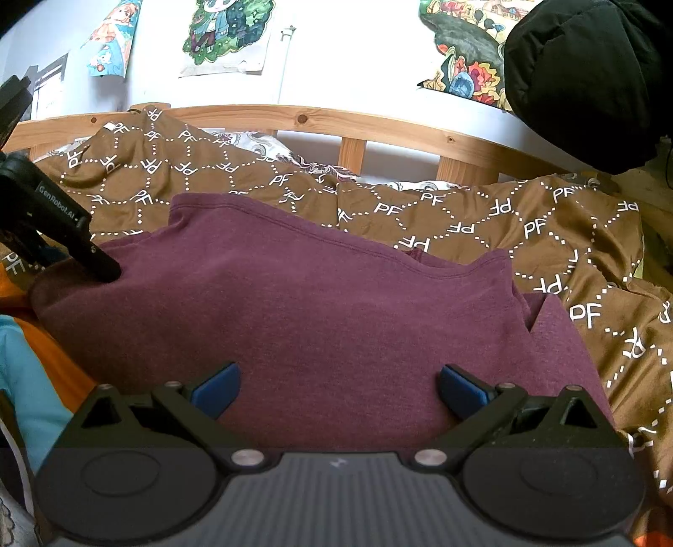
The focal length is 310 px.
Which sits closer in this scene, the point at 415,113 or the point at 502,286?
the point at 502,286

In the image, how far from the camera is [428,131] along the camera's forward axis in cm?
50.5

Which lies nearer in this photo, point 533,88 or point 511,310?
point 511,310

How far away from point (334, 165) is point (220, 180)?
221 mm

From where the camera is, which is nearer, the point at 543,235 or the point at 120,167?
the point at 543,235

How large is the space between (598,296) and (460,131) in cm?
47.4

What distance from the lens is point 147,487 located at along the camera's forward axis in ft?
0.132

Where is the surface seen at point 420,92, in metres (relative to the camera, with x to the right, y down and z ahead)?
(0.163, -0.407, 0.530)

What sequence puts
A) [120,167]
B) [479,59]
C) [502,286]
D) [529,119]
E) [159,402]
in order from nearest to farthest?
1. [159,402]
2. [502,286]
3. [529,119]
4. [120,167]
5. [479,59]

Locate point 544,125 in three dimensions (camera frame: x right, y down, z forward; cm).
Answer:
(26.3, -21.4, 29.6)

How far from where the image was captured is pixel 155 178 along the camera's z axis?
0.379 m

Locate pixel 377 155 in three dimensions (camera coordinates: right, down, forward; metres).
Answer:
(0.071, -0.263, 0.560)

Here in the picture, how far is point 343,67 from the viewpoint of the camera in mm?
537

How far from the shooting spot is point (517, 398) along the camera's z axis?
0.254 feet

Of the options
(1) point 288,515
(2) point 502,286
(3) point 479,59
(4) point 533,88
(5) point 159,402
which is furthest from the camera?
(3) point 479,59

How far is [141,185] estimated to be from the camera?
1.192 feet

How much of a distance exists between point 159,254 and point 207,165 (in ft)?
0.940

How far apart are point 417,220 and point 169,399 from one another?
0.351 metres

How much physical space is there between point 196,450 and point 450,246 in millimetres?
329

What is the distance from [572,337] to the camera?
0.529ft

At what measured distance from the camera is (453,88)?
20.16 inches

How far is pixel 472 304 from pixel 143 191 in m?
0.424

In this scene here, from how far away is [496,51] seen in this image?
1.462 feet
